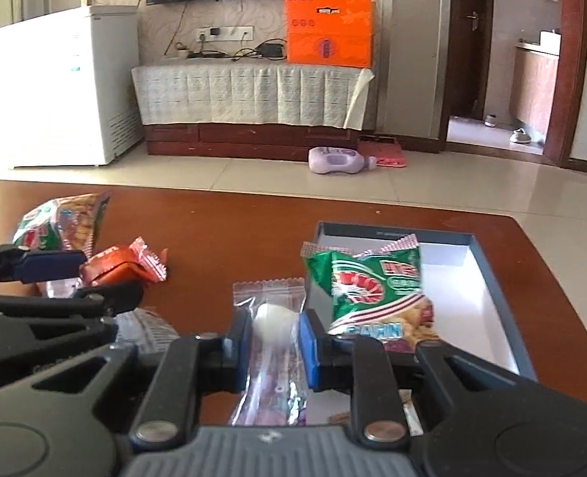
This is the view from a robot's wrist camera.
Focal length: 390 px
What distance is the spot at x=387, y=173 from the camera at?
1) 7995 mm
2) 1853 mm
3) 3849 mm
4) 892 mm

2

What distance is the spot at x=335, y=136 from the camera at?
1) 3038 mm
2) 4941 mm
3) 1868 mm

3

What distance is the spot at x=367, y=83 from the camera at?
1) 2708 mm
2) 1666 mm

2

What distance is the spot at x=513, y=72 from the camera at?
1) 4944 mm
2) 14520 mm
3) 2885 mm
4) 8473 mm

3

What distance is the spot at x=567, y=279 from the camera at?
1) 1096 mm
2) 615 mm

1

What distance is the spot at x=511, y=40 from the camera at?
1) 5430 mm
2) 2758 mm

2

